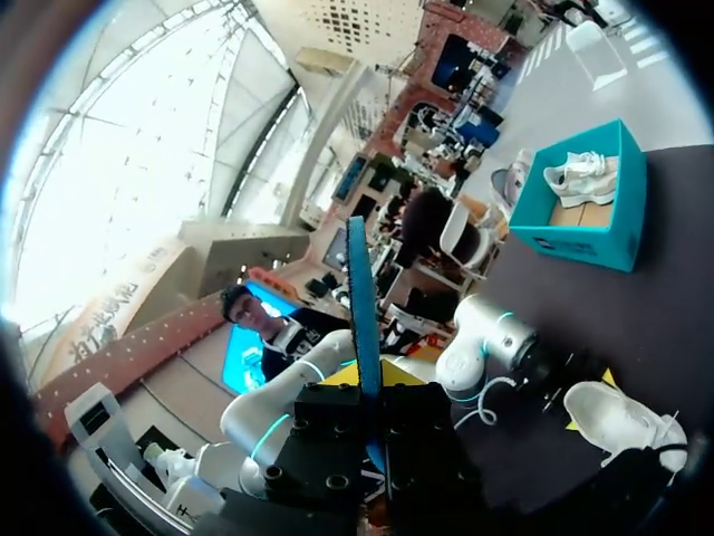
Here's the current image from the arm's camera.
Relative to the camera, the point at x=427, y=176 sits at a depth of four hundred sixty-seven centimetres.
A straight line from the point at x=427, y=176 to the point at x=527, y=394 would be four hundred ninety-five centimetres long.
Measured in 3D, the distance from the point at x=231, y=114 to the point at x=423, y=374 is seven hundred forty centimetres.
The distance between the lens and the point at x=272, y=102 is five hundred fifty-seven centimetres.
The point at x=527, y=394 sits forty centimetres from the camera.
From where the picture was taken, the point at x=423, y=374 is about fifty-two centimetres away.
